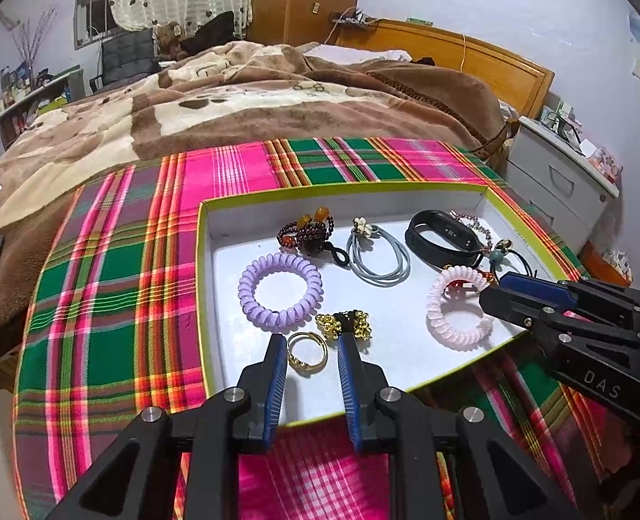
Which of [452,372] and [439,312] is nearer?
[452,372]

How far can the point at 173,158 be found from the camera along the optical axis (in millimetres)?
283

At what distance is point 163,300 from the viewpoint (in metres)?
0.16

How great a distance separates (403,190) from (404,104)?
2.262 feet

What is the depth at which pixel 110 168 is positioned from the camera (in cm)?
36.8

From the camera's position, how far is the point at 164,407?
11.2 cm

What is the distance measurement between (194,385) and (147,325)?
5.1cm

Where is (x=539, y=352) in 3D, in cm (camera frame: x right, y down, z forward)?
(17.3, 7.0, 15.6)

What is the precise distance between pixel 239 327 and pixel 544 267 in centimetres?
26.3

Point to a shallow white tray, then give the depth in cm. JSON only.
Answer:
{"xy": [408, 198], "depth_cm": 23.2}

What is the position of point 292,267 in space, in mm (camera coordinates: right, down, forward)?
(-18, 5, 179)

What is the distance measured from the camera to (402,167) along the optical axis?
0.32 m

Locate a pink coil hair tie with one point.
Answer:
(456, 311)

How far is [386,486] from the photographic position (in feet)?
0.32

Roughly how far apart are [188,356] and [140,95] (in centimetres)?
95.1

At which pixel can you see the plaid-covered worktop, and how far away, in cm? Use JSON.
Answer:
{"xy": [107, 297], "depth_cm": 14.9}

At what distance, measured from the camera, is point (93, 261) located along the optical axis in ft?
0.55

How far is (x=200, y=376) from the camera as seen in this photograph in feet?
0.42

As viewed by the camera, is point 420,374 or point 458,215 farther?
point 458,215

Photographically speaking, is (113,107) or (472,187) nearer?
(472,187)

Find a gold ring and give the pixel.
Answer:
(306, 353)
